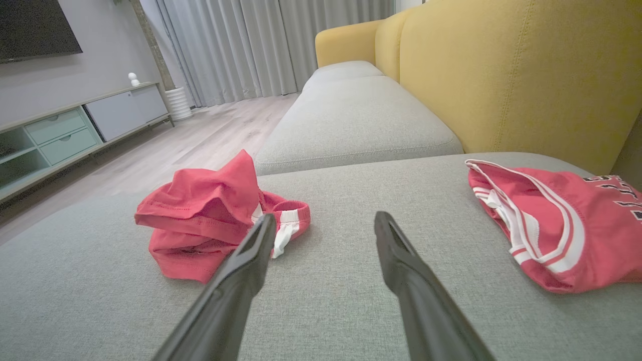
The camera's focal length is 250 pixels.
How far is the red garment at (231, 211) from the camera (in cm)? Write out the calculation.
True size: about 14.8 cm
Edge pixels: (150, 241), (277, 195)
Size in the image = sqrt((277 - 150)^2 + (241 - 195)^2) = 135 px
Depth = focal length * true size / size in the image = 250 * 14.8 / 135 = 27.4 cm
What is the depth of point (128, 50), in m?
2.62
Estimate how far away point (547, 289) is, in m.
0.19
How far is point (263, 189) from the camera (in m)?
0.42
